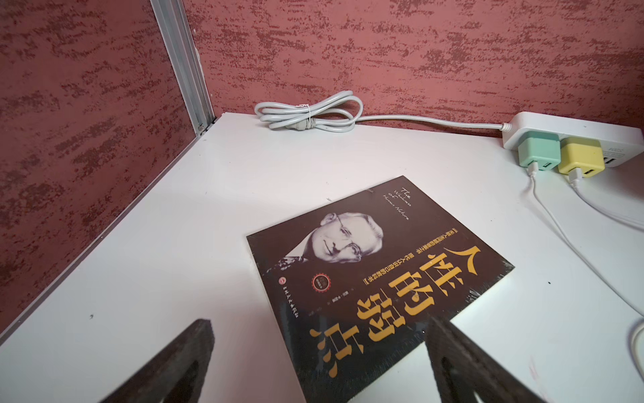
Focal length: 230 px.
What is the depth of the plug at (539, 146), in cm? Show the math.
Real size ≈ 5.3 cm
Opposite edges: (539, 132), (539, 169)
Apparent size = 169 − 132 = 37 px
Distance from the camera = focal length × real size ÷ apparent size = 230 × 5.3 ÷ 37 = 32.9 cm
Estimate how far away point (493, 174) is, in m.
0.331
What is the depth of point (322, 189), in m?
0.296
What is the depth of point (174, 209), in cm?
26.4
